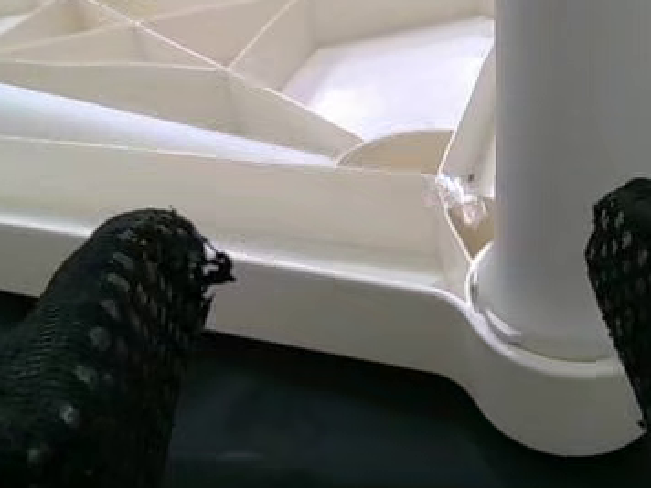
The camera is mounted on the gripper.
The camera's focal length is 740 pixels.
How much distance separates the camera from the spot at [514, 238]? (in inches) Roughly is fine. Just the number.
7
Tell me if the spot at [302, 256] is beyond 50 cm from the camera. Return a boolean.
False
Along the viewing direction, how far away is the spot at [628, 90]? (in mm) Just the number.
139
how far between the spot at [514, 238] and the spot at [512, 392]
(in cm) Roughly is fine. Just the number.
4
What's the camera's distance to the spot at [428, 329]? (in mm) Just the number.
199
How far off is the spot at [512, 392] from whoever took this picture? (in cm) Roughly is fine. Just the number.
18
